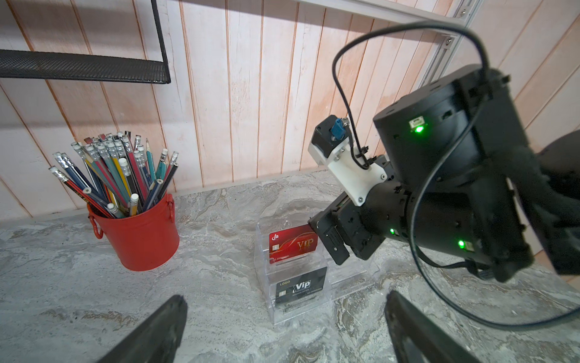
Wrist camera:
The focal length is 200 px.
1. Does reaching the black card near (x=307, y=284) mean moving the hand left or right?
right
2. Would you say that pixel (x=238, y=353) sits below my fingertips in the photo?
yes
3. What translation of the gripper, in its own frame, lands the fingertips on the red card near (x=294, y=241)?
right 1.5 cm, down 12.6 cm, forward 18.3 cm
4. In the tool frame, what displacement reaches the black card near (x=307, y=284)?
right 3.4 cm, down 18.0 cm, forward 15.4 cm
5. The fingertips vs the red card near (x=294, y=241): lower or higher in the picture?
lower
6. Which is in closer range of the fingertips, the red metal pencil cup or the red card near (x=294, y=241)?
red card
